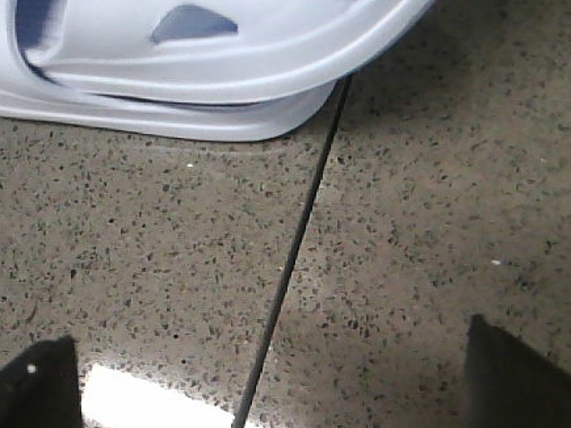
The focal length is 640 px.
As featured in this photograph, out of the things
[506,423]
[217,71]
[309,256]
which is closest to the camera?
[506,423]

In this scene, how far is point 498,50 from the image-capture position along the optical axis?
0.27 m

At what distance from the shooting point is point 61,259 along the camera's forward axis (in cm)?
28.5

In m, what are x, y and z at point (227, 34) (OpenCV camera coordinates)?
(-0.018, -0.057, 0.204)

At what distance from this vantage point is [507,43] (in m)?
0.27

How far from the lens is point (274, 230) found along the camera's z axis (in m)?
0.27

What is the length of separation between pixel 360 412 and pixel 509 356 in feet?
0.50

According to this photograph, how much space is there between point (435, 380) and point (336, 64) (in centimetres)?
12.0

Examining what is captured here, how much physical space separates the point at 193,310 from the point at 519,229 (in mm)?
131

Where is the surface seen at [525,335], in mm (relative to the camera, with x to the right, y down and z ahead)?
(86, 43, 238)

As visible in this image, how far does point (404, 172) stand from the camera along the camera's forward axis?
10.36 inches

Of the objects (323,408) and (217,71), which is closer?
(217,71)

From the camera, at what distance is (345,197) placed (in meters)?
0.27

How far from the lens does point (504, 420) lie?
3.94 inches

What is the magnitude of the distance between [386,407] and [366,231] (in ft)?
0.22

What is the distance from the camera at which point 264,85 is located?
20.9 cm

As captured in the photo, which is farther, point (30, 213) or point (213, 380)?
point (30, 213)

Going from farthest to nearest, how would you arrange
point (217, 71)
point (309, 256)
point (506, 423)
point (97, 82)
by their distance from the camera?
1. point (309, 256)
2. point (97, 82)
3. point (217, 71)
4. point (506, 423)

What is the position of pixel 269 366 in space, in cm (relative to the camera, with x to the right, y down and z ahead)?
(-0.6, 6.0, 25.3)

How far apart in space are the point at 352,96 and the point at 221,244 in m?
0.08

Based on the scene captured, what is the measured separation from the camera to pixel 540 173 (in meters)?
0.25

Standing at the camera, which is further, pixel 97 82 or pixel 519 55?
pixel 519 55

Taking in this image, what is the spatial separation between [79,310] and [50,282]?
0.02 meters
